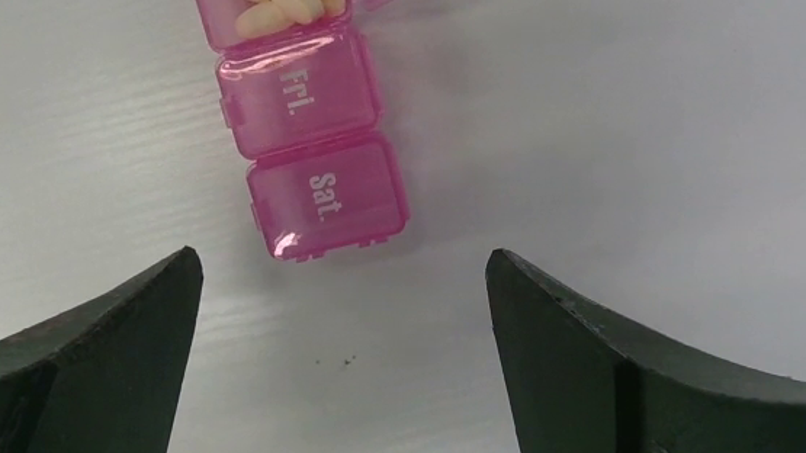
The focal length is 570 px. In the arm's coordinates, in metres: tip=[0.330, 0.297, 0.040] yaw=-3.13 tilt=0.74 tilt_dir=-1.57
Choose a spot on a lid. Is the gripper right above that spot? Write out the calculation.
Lid: at (327, 198)
Where the gripper would land: (344, 242)
Error right in the image ≈ -0.004 m
Error up in the image ≈ 0.017 m
Image right, in the arm's axes = (cos(yaw), sin(yaw)) = (cos(-3.13), sin(-3.13)) = (-1.000, -0.012)
Image up, in the arm's axes = (-sin(yaw), cos(yaw)) = (0.012, -1.000)
Move = error right × image right + error up × image up = -0.004 × (-1.000, -0.012) + 0.017 × (0.012, -1.000) = (0.004, -0.017) m
Goal = tip + move = (0.330, 0.297) + (0.004, -0.017) = (0.334, 0.280) m
Distance to move = √(0.004² + (-0.017)²) = 0.017 m
Lined up (within 0.02 m)? 0.017 < 0.02, so yes
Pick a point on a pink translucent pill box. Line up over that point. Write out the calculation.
Pink translucent pill box: at (298, 89)
Where the gripper would land: (344, 242)
Error right in the image ≈ -0.011 m
Error up in the image ≈ 0.045 m
Image right, in the arm's axes = (cos(yaw), sin(yaw)) = (cos(-3.13), sin(-3.13)) = (-1.000, -0.012)
Image up, in the arm's axes = (-sin(yaw), cos(yaw)) = (0.012, -1.000)
Move = error right × image right + error up × image up = -0.011 × (-1.000, -0.012) + 0.045 × (0.012, -1.000) = (0.012, -0.045) m
Goal = tip + move = (0.330, 0.297) + (0.012, -0.045) = (0.342, 0.252) m
Distance to move = √(0.012² + (-0.045)²) = 0.047 m
Already lined up (within 0.02 m)? 0.047 ≥ 0.02, so no
